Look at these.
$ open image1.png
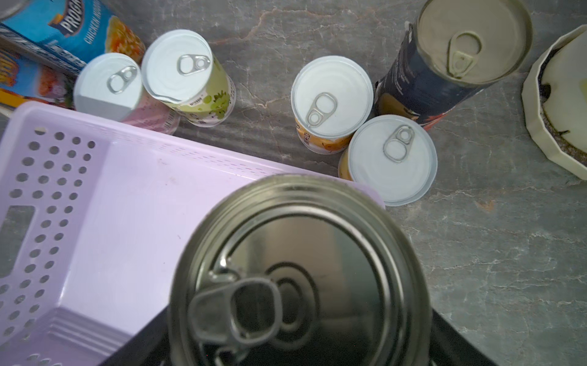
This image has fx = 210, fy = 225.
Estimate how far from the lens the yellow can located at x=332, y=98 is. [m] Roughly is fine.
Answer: 0.19 m
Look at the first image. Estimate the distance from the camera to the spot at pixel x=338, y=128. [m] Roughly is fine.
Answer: 0.18 m
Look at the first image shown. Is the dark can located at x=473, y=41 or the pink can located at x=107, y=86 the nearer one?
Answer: The dark can
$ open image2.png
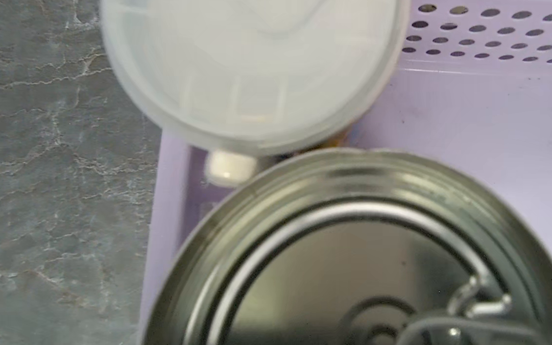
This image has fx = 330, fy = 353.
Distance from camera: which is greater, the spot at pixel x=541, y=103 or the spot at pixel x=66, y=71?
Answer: The spot at pixel x=66, y=71
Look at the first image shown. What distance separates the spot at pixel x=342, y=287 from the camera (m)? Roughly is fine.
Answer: 0.07 m
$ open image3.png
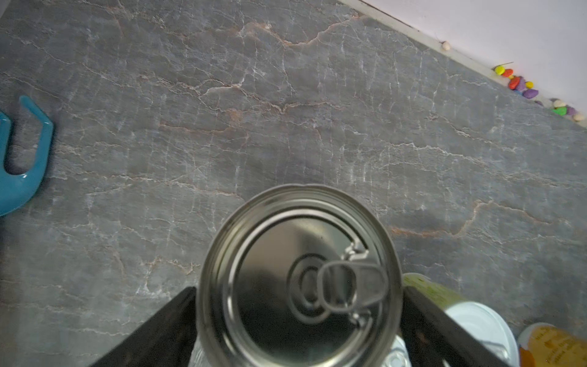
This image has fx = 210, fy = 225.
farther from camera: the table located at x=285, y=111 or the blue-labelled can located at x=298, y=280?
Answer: The table
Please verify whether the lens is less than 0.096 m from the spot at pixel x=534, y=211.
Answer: No
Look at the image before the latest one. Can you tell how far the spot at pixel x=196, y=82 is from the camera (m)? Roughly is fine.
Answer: 0.07 m
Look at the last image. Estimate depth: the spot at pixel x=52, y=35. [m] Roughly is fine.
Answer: 0.18 m
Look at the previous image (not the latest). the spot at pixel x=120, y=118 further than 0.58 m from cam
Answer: No
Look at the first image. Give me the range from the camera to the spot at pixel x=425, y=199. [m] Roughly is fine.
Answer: 0.23 m
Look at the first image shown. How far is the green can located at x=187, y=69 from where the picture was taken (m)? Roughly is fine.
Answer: 0.20 m
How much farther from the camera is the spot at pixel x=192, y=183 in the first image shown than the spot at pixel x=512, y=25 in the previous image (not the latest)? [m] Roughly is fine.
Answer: 0.11 m
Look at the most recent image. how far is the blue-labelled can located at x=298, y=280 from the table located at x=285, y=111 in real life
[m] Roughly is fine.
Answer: 0.16 m
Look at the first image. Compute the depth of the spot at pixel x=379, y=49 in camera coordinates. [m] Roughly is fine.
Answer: 0.25 m
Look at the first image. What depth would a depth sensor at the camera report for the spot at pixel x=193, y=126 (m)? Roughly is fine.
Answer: 0.26 m
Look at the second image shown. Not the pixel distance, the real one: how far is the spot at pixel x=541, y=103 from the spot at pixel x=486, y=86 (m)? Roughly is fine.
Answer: 0.04 m
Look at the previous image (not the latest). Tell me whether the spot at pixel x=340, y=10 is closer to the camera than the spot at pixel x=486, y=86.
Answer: Yes
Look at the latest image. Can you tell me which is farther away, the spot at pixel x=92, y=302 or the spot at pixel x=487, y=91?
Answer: The spot at pixel x=487, y=91
